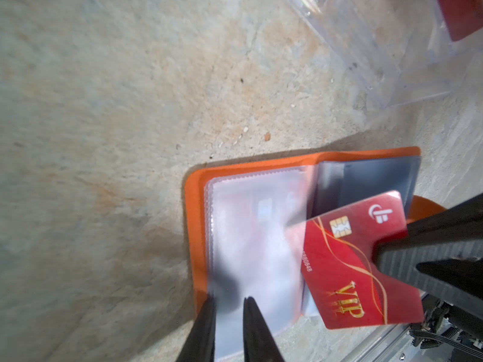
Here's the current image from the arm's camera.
Which horizontal side of the red gold-lettered VIP credit card does the robot's hand occupy in the photo?
Left.

Where the open orange leather-like card holder at <192, 219> is the reference, is the red gold-lettered VIP credit card right or left of it in the photo?
Right.

